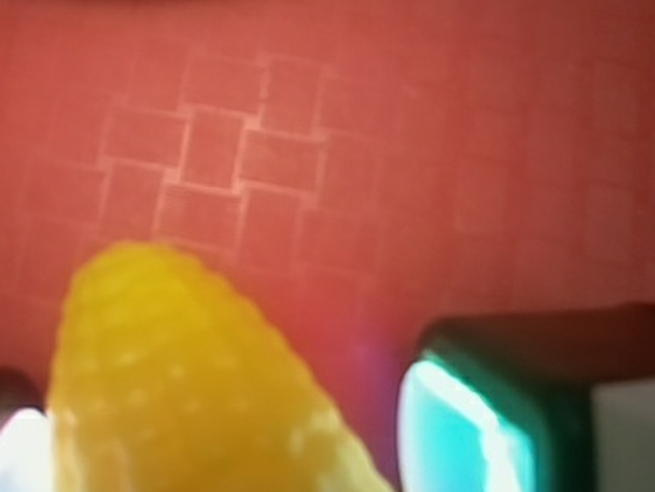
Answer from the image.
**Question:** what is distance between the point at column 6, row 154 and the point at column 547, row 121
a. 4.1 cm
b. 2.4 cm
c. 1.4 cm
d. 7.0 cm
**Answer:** d. 7.0 cm

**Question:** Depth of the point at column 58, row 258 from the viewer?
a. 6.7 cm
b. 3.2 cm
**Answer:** a. 6.7 cm

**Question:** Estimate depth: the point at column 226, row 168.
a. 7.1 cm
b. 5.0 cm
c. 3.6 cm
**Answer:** a. 7.1 cm

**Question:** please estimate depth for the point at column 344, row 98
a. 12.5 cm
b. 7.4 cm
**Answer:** b. 7.4 cm

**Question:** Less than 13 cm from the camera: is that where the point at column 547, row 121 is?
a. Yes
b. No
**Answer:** a. Yes

